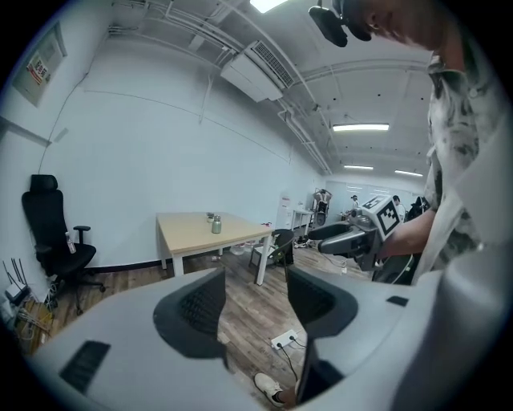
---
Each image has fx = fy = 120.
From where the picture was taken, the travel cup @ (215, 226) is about 3.0ft away.
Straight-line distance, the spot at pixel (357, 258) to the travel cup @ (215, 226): 3.0ft.
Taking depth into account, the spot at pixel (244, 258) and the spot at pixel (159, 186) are 5.6ft apart.
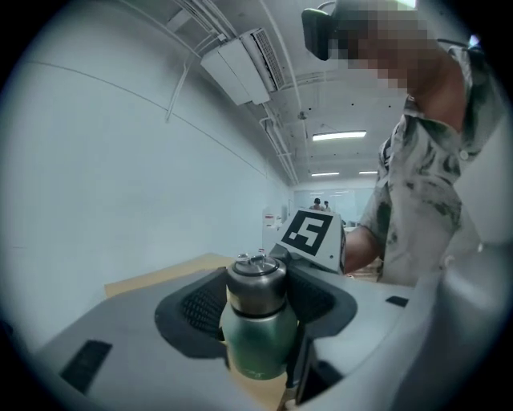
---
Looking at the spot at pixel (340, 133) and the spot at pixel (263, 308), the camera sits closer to the spot at pixel (263, 308).
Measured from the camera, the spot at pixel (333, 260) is 0.3ft away.
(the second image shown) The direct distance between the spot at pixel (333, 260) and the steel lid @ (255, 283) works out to 0.3ft.
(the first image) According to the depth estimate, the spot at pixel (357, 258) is 0.6ft from the camera.
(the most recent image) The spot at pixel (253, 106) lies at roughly 7.2ft from the camera.
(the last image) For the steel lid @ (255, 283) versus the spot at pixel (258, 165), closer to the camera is the steel lid @ (255, 283).
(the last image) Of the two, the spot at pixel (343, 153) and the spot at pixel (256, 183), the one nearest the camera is the spot at pixel (256, 183).
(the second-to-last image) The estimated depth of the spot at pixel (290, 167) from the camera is 11.5ft.
